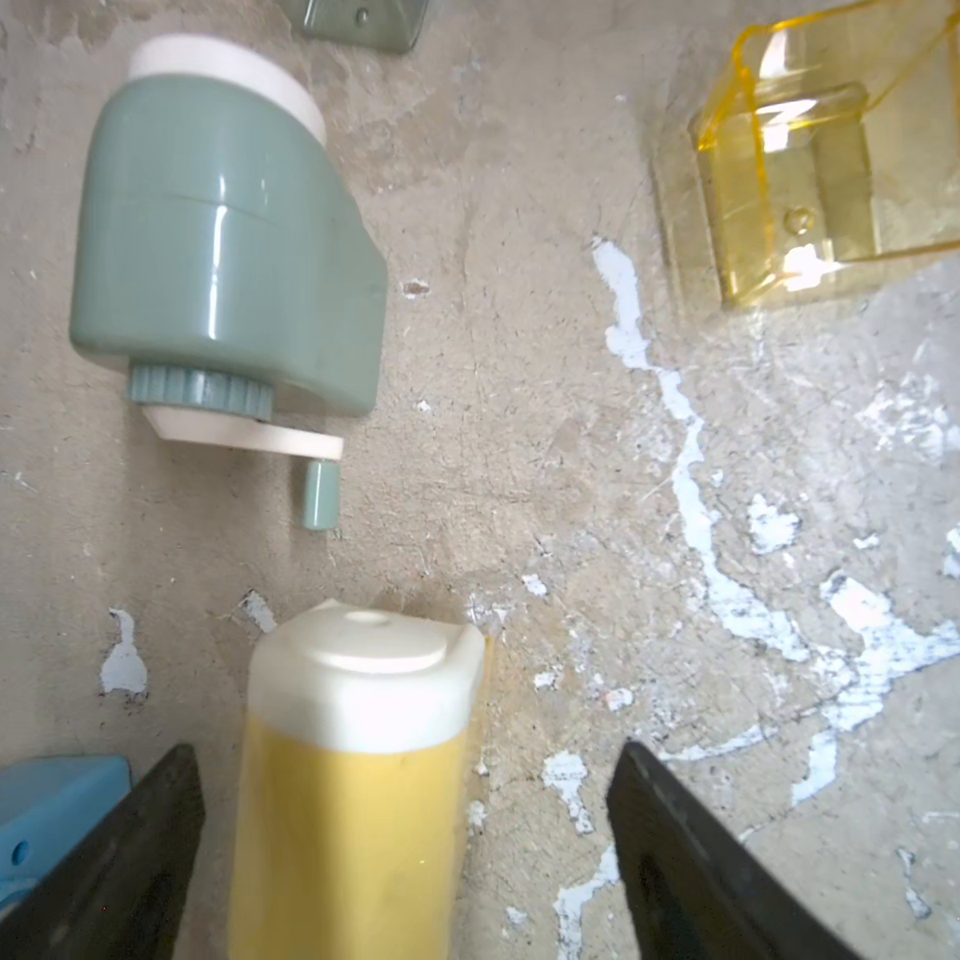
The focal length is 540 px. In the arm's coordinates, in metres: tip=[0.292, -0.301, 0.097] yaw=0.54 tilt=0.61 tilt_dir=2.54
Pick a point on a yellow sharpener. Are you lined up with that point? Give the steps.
Yellow sharpener: at (357, 749)
Going straight down, the gripper lands at: (413, 775)
Error right in the image ≈ -0.009 m
Error up in the image ≈ 0.005 m
Image right, in the arm's axes = (cos(yaw), sin(yaw)) = (cos(0.54), sin(0.54)) = (0.858, 0.514)
Image up, in the arm's axes = (-sin(yaw), cos(yaw)) = (-0.514, 0.858)
Move = error right · image right + error up · image up = -0.009 · (0.858, 0.514) + 0.005 · (-0.514, 0.858) = (-0.010, 0.000) m
Goal = tip + move = (0.292, -0.301) + (-0.010, 0.000) = (0.282, -0.301) m
Distance to move = √((-0.010)² + 0.000²) = 0.010 m
Lined up (within 0.02 m)? 0.010 < 0.02, so yes
